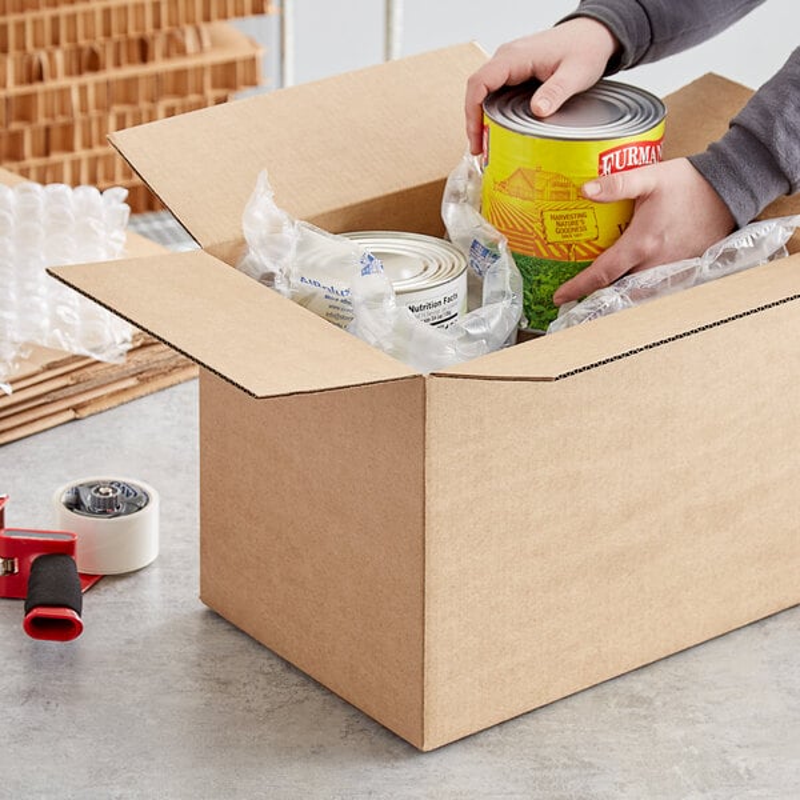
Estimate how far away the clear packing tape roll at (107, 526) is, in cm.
327.4
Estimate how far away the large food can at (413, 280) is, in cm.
313.0
